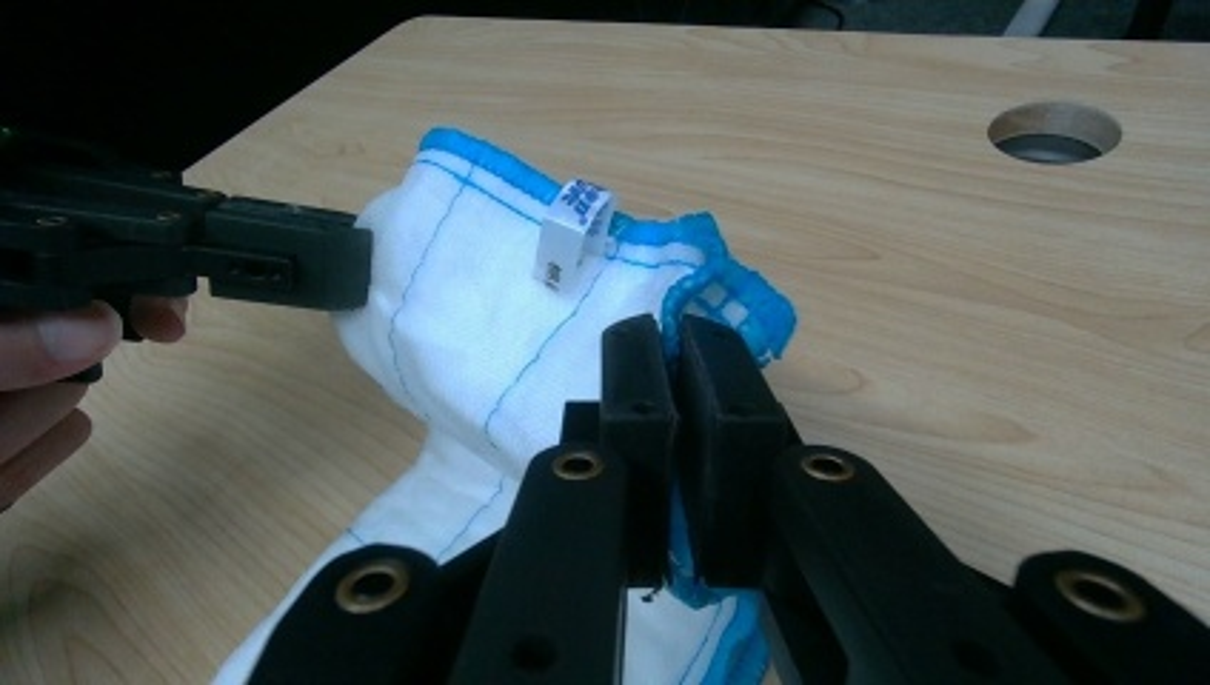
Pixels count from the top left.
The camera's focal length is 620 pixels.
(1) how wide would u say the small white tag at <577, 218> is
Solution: ~12 mm
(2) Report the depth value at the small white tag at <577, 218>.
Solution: ~117 mm
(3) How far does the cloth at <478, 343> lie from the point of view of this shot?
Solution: ~136 mm
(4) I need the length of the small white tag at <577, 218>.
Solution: ~23 mm
